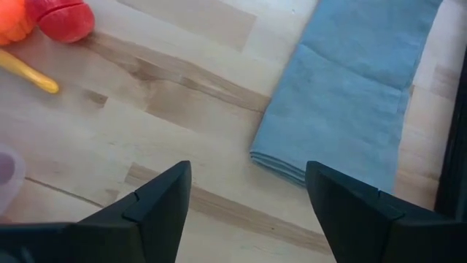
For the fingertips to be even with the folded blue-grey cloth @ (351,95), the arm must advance 13.2 cm.
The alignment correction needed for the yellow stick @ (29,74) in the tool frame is 18.0 cm left and 3.0 cm up.
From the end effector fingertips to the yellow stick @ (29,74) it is 21.0 cm.
